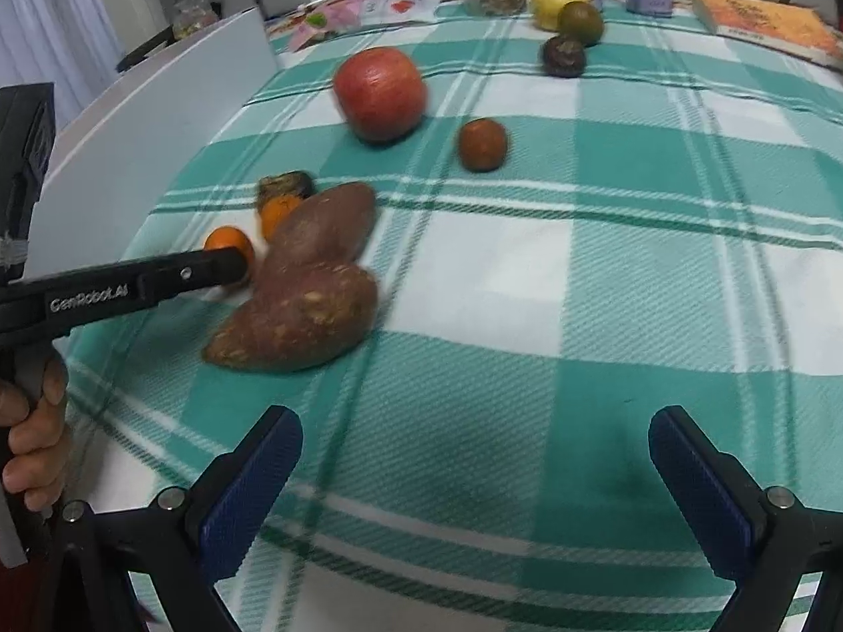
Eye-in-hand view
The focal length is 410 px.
If you cut the photo vertically between the small brown fruit at <483, 139> and the small orange fruit at <275, 209>, would the small orange fruit at <275, 209> be on the right-hand piece?
Answer:
no
If this photo were rotated 180 degrees, which side of the small orange fruit at <275, 209> would the small brown fruit at <483, 139> be on: right or left?
Answer:
left
